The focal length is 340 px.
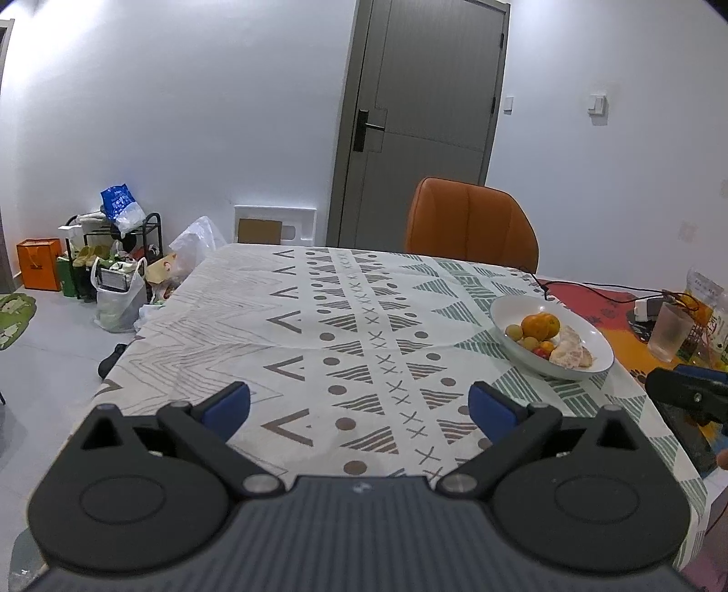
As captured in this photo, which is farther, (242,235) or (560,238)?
(242,235)

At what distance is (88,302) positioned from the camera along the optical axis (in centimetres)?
162.5

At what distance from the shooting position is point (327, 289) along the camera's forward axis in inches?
20.83

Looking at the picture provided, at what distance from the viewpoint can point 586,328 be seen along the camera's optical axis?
0.468 metres

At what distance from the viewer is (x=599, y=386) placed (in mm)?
384

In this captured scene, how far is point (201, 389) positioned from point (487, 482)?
30.8 centimetres

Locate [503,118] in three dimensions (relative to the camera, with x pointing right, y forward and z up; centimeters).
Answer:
(82.7, 162.7, 107.6)

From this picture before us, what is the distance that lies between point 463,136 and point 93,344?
7.729 feet

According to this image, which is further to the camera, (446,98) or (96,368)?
(446,98)

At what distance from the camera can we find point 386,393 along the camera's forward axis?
342mm

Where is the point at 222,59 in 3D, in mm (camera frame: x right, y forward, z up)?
(-744, 1355, 1316)

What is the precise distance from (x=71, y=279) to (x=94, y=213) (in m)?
0.478

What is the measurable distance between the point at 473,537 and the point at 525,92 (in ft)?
6.457

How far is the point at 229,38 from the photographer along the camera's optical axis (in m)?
1.298

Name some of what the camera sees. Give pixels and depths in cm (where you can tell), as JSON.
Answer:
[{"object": "patterned tablecloth", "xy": [319, 328], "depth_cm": 42.9}, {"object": "grey door", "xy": [423, 114], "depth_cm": 166.7}, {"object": "orange chair", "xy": [471, 223], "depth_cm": 101.9}, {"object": "rack", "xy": [144, 231], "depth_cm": 154.3}, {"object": "glass", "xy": [669, 333]}]

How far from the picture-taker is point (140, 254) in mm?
1618

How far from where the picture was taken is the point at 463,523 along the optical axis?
47mm

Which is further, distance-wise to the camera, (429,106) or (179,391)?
(429,106)
